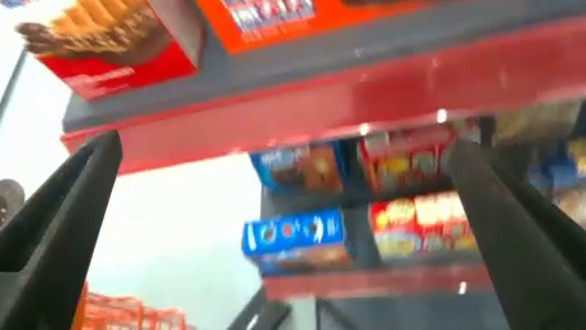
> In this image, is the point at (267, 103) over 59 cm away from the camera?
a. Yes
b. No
b.
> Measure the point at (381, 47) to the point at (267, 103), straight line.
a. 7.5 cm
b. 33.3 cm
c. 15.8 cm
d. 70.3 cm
a.
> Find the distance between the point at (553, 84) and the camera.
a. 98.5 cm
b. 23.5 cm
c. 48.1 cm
b.
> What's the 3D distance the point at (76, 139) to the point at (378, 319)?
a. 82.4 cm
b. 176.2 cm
a.
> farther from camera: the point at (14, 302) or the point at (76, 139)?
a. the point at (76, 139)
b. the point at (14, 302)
a.
